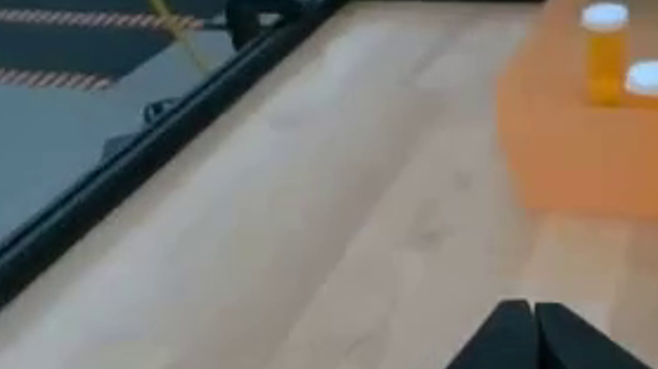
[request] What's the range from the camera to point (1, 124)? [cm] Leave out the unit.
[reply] 270.4
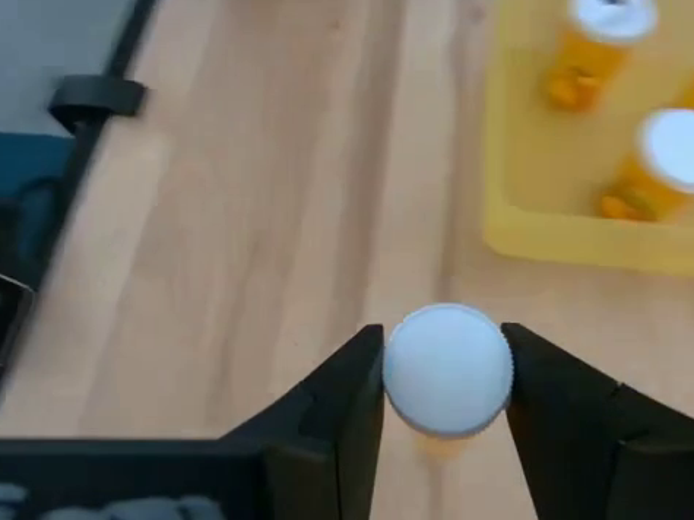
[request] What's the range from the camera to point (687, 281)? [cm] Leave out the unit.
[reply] 25.7
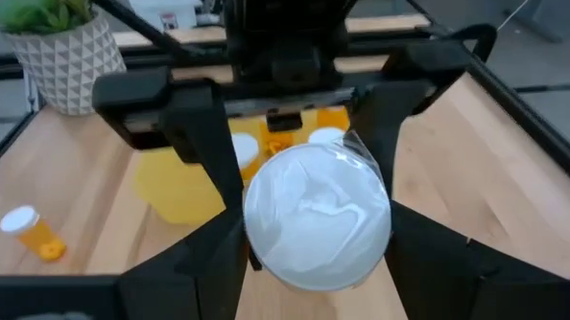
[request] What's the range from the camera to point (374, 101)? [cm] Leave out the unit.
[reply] 14.6
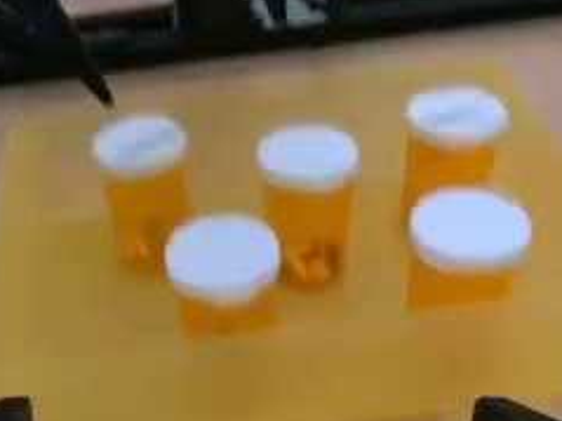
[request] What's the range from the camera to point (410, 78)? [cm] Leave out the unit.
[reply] 41.7
